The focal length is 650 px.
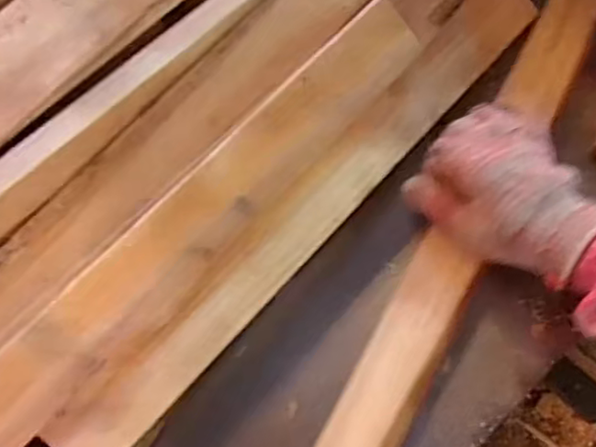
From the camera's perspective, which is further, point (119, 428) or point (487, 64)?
point (487, 64)

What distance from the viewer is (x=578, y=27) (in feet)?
1.66

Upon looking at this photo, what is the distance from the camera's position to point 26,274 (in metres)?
0.45

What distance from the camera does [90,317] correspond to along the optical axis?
0.41 meters

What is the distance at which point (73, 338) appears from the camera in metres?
0.41

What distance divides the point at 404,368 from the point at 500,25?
0.948ft

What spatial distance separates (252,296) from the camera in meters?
0.45

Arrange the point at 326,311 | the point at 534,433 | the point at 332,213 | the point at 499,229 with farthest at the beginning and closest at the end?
1. the point at 534,433
2. the point at 326,311
3. the point at 332,213
4. the point at 499,229

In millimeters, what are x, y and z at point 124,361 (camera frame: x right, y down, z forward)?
(-107, 87, 425)

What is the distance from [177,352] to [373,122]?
0.690ft

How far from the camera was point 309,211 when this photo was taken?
46.4cm

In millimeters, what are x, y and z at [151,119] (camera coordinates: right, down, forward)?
(-96, -69, 459)

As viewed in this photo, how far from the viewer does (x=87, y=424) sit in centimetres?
42.4

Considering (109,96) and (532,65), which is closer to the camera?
(109,96)

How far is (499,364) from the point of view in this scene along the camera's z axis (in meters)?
0.44

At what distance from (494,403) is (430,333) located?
0.214ft

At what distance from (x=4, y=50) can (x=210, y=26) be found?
0.423ft

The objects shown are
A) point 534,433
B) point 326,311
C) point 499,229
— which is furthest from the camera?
point 534,433

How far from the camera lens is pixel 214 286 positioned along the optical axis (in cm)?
43.7

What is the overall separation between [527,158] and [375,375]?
0.18m

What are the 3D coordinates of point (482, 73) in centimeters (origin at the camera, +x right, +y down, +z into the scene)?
(14.7, -11.9, 50.7)

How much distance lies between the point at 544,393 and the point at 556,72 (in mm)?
876

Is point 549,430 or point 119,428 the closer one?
point 119,428
